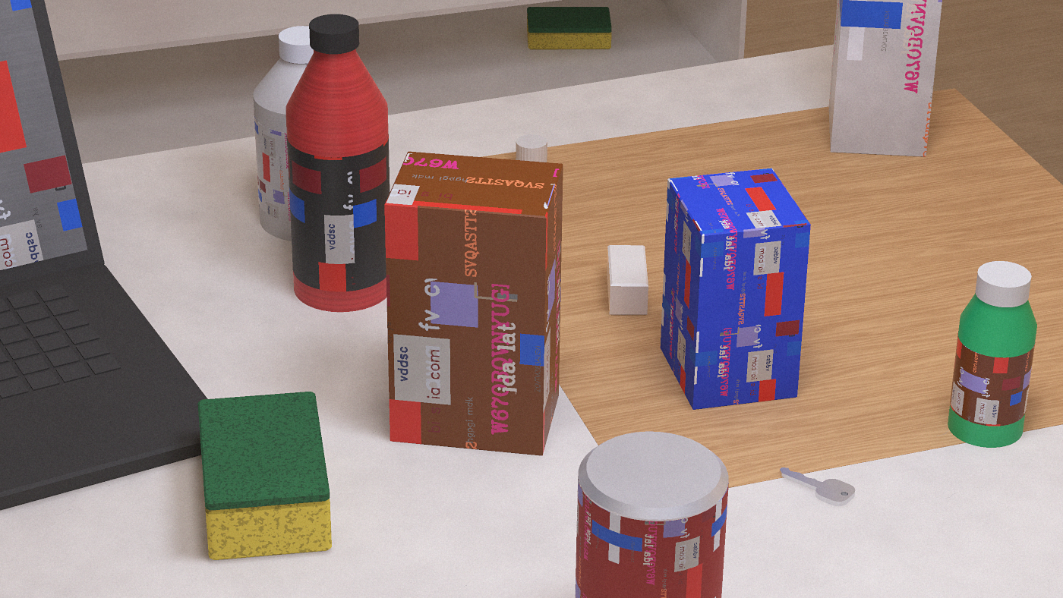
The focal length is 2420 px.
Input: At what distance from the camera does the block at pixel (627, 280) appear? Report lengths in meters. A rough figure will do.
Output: 1.5 meters
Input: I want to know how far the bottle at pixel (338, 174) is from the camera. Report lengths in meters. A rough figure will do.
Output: 1.5 meters
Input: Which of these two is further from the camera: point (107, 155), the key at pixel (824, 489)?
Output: point (107, 155)
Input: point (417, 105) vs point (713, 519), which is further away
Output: point (417, 105)
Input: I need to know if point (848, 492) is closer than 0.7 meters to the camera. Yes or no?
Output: no
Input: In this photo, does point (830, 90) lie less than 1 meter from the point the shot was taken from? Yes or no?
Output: no
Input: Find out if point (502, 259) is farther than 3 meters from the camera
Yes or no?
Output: no
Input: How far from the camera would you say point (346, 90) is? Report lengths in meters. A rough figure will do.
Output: 1.5 meters
